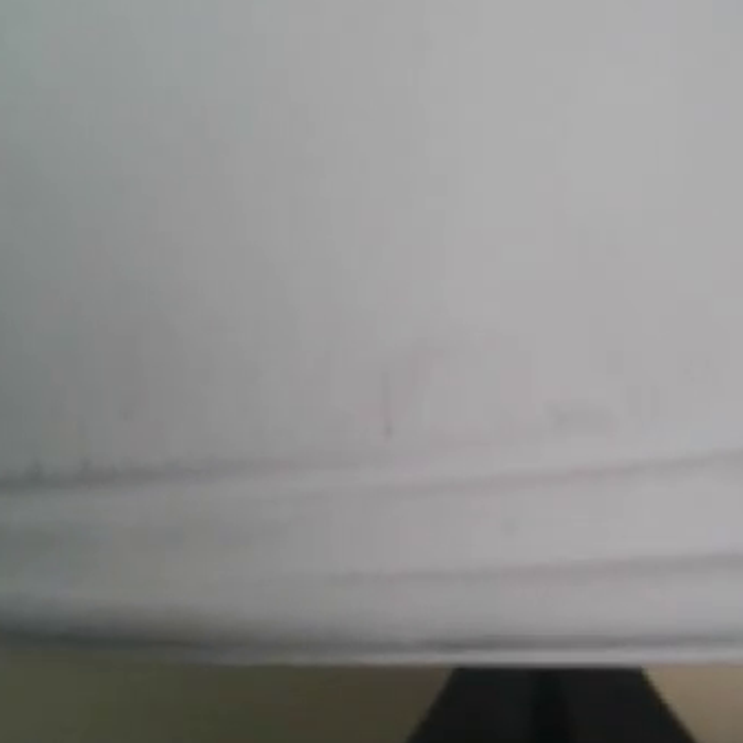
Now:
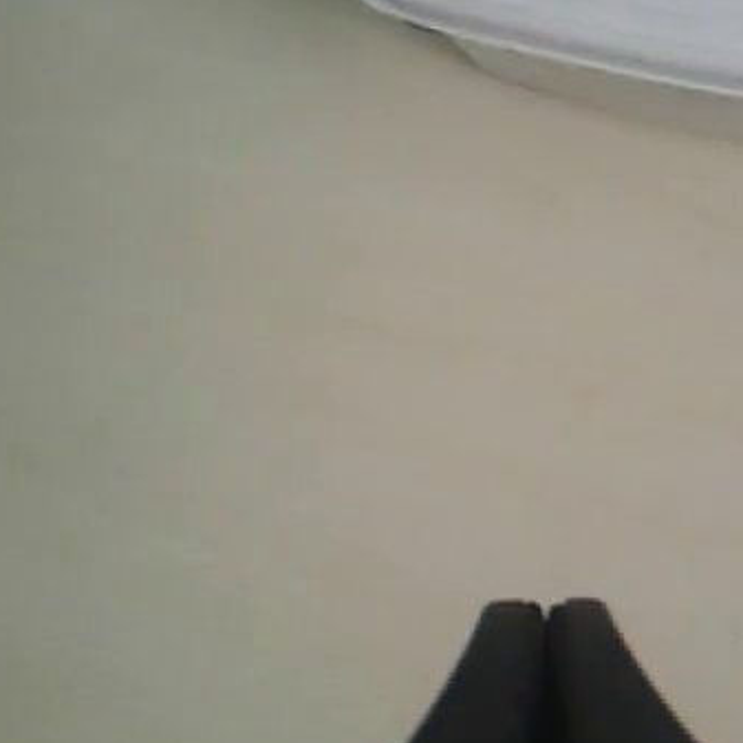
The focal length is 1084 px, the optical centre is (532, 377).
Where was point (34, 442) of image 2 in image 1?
out of view
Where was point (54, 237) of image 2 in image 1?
out of view
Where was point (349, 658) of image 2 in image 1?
out of view
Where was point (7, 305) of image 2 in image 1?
out of view
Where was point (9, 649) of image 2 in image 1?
out of view
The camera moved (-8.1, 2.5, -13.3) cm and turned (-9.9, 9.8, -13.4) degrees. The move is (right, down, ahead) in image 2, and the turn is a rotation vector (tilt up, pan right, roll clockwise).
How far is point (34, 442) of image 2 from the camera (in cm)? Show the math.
Match in image 1: out of view, so can't triangulate
Depth ≈ 36.5 cm
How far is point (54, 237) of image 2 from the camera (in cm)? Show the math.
Match in image 1: out of view, so can't triangulate
Depth ≈ 36.9 cm
